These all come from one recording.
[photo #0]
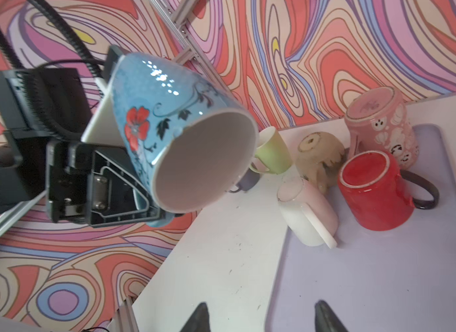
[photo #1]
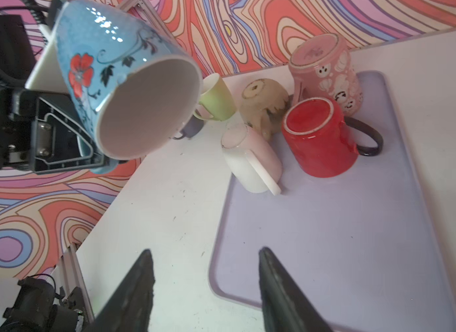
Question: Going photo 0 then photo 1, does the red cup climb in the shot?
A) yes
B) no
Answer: A

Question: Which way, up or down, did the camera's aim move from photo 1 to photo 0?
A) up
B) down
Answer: A

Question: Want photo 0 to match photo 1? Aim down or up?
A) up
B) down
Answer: B

